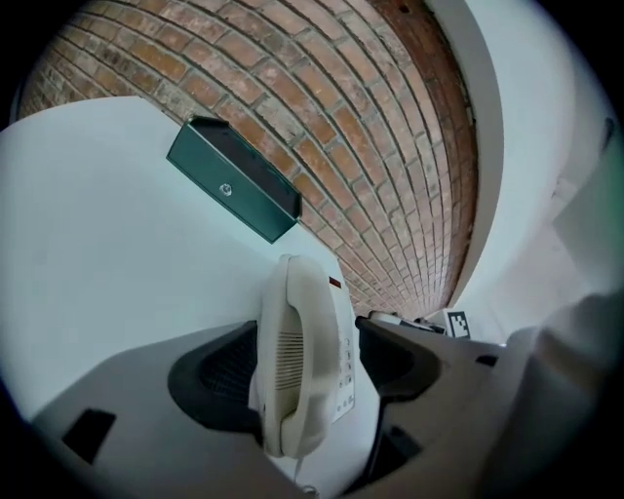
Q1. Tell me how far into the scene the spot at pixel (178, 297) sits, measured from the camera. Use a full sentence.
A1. The depth of the spot at pixel (178, 297) is 10.7 centimeters.

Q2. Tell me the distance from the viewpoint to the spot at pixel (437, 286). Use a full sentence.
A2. From the lens, the spot at pixel (437, 286) is about 110.8 centimeters away.

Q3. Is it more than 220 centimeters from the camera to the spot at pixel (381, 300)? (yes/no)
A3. No

